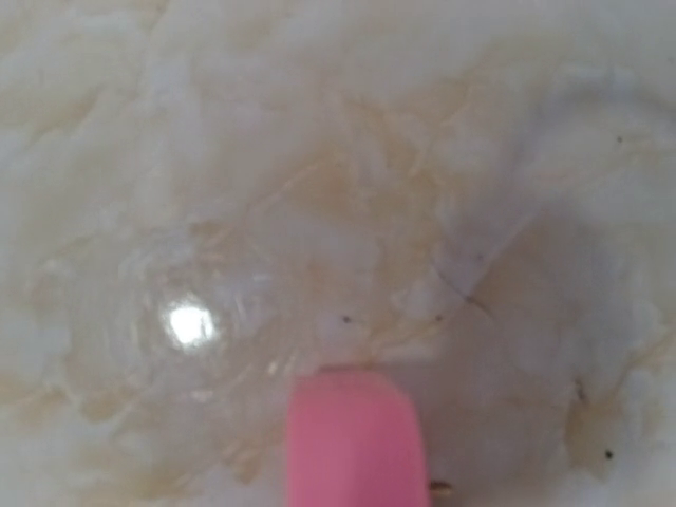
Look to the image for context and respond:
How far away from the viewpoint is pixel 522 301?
4.49 inches

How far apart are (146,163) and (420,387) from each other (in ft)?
0.259

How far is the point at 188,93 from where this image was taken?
120 millimetres

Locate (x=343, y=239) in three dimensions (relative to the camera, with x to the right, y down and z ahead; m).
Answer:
(0.002, -0.003, 0.116)

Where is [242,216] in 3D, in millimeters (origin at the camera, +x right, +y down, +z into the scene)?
(-20, -8, 117)

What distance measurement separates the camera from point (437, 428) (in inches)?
4.39

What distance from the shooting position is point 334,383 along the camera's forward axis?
0.349ft

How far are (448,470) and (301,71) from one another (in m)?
0.095

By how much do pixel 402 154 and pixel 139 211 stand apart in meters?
0.060

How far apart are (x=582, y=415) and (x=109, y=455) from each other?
10.6cm

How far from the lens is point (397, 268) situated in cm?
11.5

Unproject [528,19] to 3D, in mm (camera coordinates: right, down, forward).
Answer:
(48, -57, 121)

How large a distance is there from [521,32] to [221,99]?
0.073 metres

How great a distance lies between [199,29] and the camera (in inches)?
4.81

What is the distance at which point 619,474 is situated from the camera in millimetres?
109

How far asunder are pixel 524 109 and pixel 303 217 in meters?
0.057

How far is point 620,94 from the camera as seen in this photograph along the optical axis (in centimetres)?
11.9

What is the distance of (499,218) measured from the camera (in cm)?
11.6
